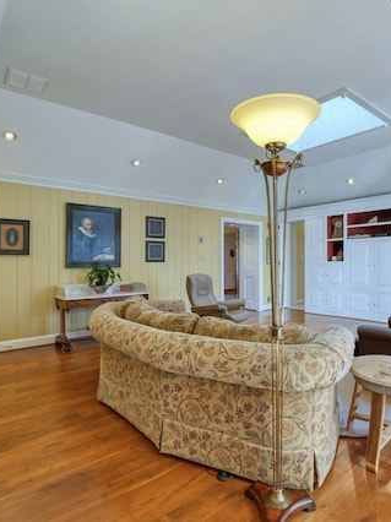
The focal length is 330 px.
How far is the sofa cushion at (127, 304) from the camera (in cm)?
301.2
